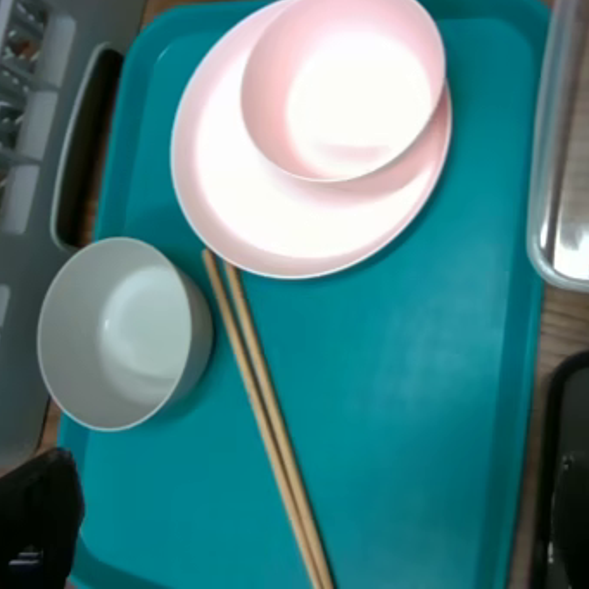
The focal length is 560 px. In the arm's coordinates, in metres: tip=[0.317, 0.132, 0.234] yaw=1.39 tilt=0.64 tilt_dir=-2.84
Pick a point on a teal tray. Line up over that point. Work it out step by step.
Teal tray: pixel (401, 337)
Where the gripper would land: (452, 387)
Error right in the image ≈ -0.030 m
Error up in the image ≈ 0.029 m
Image right, in the arm's axes = (cos(yaw), sin(yaw)) = (cos(1.39), sin(1.39)) = (0.180, 0.984)
Image up, in the arm's axes = (-sin(yaw), cos(yaw)) = (-0.984, 0.180)
Move = error right × image right + error up × image up = -0.030 × (0.180, 0.984) + 0.029 × (-0.984, 0.180) = (-0.034, -0.024) m
New position = tip + move = (0.317, 0.132) + (-0.034, -0.024) = (0.283, 0.108) m
Distance to move = √((-0.034)² + (-0.024)²) = 0.042 m
Lined up already (within 0.02 m)? 0.042 ≥ 0.02, so no
